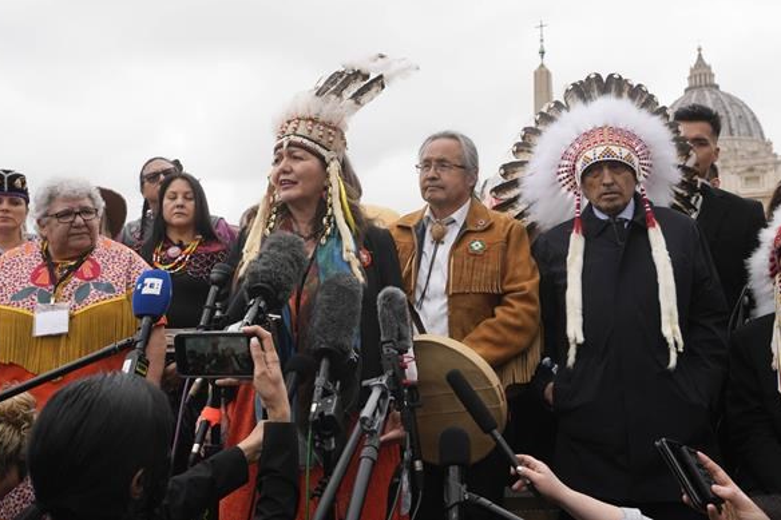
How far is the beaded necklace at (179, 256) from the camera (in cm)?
286.0
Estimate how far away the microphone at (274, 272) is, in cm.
176.0
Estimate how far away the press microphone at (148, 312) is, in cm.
167.0
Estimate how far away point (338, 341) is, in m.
1.640
